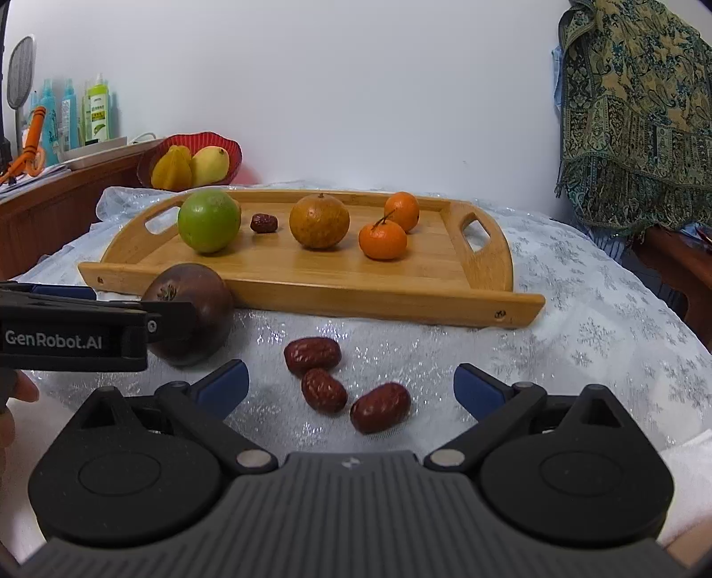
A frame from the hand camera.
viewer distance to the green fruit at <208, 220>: 26.1 cm
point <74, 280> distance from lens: 26.1 cm
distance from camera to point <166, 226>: 33.3 cm
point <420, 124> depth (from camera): 64.4 cm
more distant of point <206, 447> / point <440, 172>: point <440, 172>
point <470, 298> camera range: 20.0 cm
